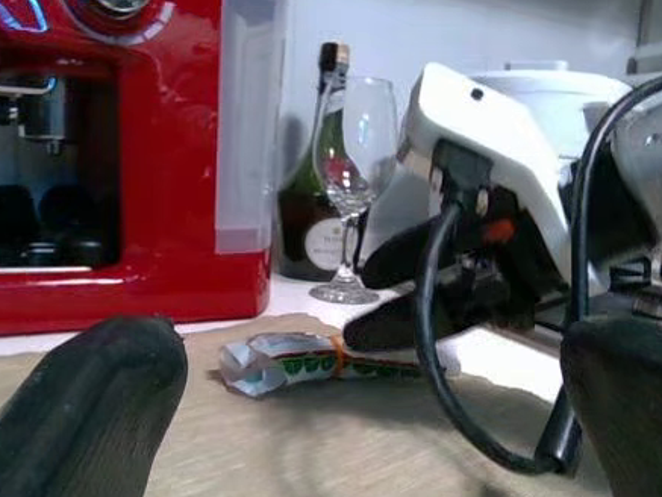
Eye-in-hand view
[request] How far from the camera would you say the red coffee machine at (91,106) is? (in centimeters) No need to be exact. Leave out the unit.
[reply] 47
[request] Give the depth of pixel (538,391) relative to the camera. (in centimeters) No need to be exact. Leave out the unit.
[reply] 35
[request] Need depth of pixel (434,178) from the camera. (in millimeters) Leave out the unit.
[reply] 237
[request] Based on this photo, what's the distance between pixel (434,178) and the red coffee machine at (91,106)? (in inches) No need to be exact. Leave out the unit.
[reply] 13
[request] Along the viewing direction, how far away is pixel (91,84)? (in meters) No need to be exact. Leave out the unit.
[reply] 0.45
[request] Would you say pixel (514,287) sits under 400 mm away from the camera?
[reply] Yes
